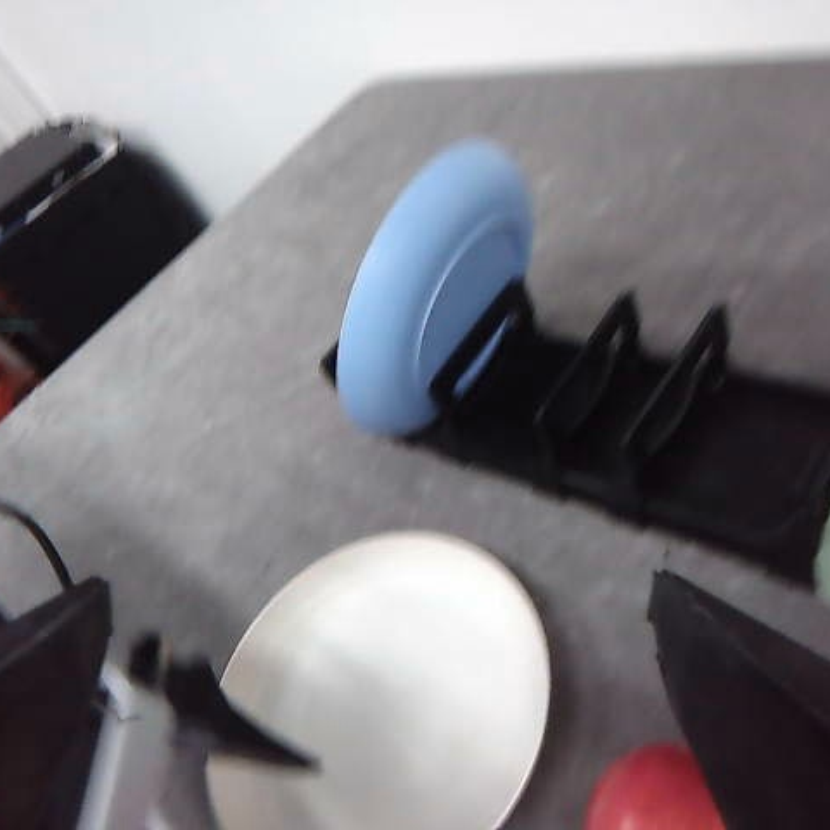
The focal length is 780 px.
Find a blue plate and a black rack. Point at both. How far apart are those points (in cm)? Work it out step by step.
Blue plate: pixel (453, 241), depth ≈ 43.3 cm
Black rack: pixel (702, 448), depth ≈ 45.1 cm
Difference in the image plane ≈ 18.5 cm
Depth difference = 45.1 − 43.3 = 1.8 cm
Total distance = √(difference in the image plane² + depth difference²) = √(18.5² + 1.8²) = 18.6 cm
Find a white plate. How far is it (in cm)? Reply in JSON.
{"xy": [395, 661], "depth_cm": 45.4}
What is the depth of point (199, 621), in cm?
54.5
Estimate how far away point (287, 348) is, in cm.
72.3
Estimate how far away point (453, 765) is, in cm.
39.8
